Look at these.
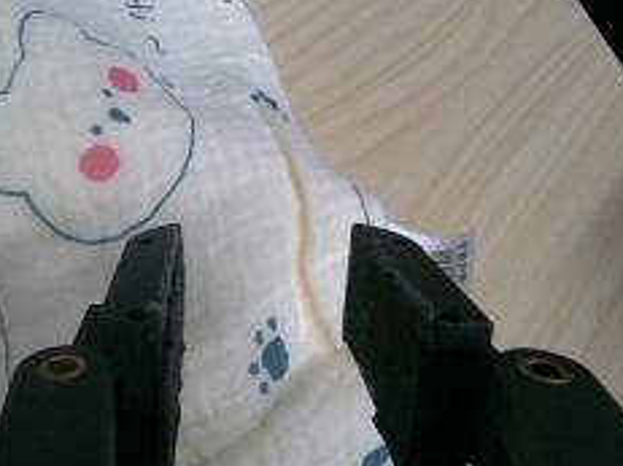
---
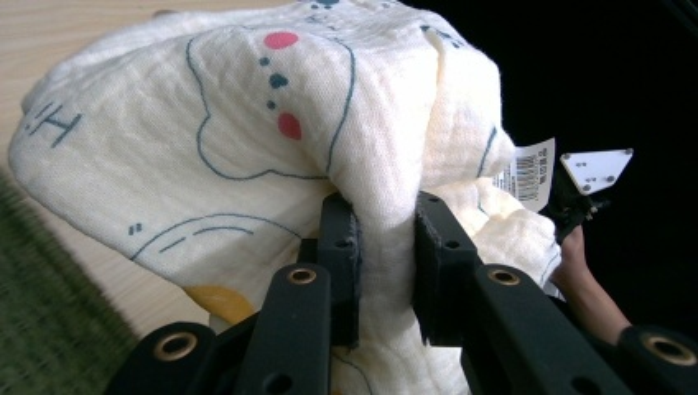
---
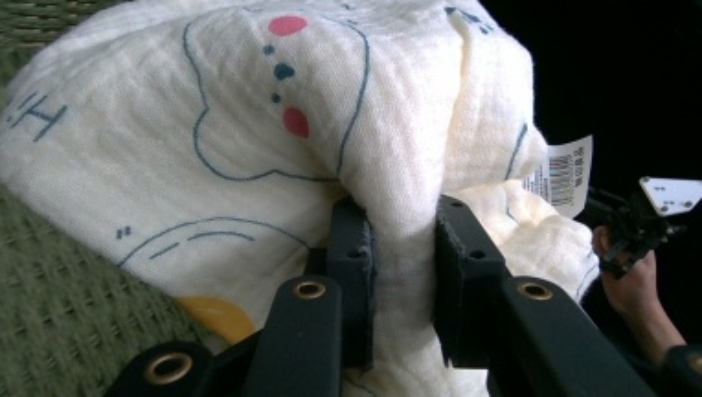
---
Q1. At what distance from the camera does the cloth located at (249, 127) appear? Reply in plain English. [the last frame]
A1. Approximately 9.3 centimeters.

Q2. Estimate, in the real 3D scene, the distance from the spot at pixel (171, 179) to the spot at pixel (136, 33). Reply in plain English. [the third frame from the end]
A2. I'd say 6.2 centimeters.

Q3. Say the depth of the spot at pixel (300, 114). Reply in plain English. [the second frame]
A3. Looks like 8.6 centimeters.

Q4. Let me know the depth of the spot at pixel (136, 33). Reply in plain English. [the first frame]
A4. It's about 16.5 centimeters away.

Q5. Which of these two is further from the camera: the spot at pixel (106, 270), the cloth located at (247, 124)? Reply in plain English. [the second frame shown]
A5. It would be the spot at pixel (106, 270).

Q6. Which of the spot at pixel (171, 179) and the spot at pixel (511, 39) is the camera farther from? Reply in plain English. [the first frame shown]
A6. The spot at pixel (511, 39) sits farther back.

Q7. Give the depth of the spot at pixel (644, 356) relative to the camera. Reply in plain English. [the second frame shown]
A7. Approximately 5.2 centimeters.

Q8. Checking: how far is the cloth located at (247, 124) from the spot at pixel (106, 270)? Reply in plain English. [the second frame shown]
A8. roughly 22.5 centimeters

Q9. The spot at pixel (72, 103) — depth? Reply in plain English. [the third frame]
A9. About 8.9 centimeters from the camera.

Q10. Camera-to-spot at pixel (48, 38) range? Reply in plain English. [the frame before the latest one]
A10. Depth: 31.7 centimeters.

